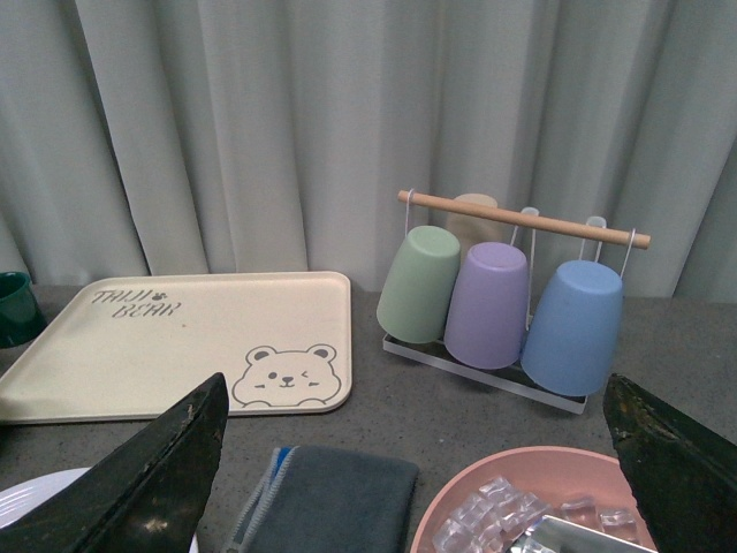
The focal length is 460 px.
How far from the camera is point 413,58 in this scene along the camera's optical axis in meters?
0.51

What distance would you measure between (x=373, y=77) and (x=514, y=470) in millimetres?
422

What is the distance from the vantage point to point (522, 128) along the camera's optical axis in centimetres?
54.9

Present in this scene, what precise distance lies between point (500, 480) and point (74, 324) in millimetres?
557

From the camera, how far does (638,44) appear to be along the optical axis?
0.49m

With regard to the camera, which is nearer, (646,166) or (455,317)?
(455,317)

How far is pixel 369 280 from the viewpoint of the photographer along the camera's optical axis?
0.66 m

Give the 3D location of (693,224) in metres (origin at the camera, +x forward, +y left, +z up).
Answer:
(0.588, -0.421, 0.075)

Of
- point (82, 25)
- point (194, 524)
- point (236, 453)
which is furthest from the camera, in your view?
point (82, 25)

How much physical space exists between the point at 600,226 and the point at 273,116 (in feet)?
1.26

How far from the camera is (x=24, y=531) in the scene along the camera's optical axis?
0.195ft

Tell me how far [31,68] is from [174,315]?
0.32m

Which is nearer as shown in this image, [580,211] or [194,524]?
[194,524]

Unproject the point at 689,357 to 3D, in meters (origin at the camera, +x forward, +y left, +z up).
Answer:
(0.537, -0.378, -0.089)

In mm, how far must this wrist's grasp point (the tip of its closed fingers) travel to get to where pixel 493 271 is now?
313

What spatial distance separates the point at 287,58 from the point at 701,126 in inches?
19.26

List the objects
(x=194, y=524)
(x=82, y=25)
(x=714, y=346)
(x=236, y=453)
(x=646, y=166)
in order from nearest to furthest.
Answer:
(x=194, y=524), (x=236, y=453), (x=82, y=25), (x=714, y=346), (x=646, y=166)

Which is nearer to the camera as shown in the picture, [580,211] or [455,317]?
[455,317]

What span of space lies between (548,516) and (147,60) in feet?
1.88

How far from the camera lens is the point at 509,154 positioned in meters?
0.56

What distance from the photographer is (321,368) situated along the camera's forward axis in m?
0.52

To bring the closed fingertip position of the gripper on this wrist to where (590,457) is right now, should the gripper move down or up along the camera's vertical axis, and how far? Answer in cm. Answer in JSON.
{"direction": "down", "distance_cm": 9.3}

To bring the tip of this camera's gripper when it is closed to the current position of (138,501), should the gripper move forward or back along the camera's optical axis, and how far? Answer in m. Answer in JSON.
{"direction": "back", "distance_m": 0.032}

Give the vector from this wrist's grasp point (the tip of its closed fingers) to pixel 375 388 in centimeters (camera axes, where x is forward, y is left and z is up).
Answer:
(39.1, 0.1, -9.2)

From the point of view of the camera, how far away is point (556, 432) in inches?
17.36

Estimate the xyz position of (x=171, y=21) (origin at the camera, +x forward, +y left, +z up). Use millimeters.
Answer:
(507, 221, 291)

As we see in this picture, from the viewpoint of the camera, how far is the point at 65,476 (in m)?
0.36
